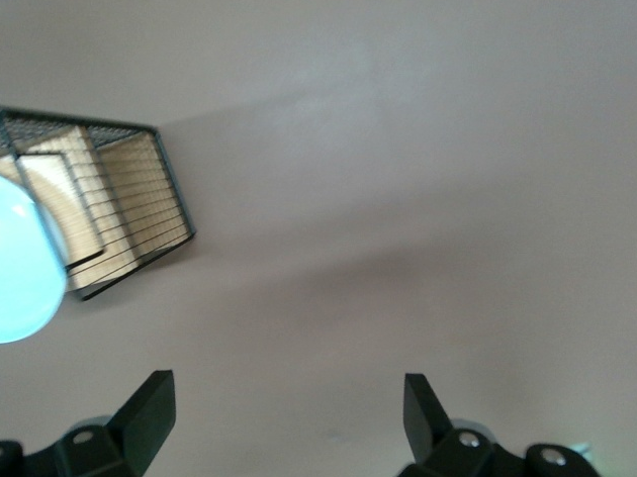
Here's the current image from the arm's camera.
Report the point-to-point distance between the surface at (263, 49) and the surface at (289, 411). I need it in cm.
=> 52.4
Order the surface at (368, 390) and the surface at (263, 49) by distance to the camera: which is closest?
=> surface at (263, 49)
Can you estimate how far the surface at (443, 162) is from the surface at (10, 327)? I need it in cm.
=> 52.7
checking depth order, the surface at (10, 327) or the surface at (600, 237) nearer the camera?
=> surface at (10, 327)
Which of the surface at (443, 162) and the surface at (289, 411) is at the front, depth-wise?
=> surface at (443, 162)
What's the as-the-crow-flies distance from the surface at (368, 390) to the surface at (600, 237)? I need it in cm.
=> 38.6
distance from camera to the surface at (597, 361)? I need it in cm.
=> 55.5
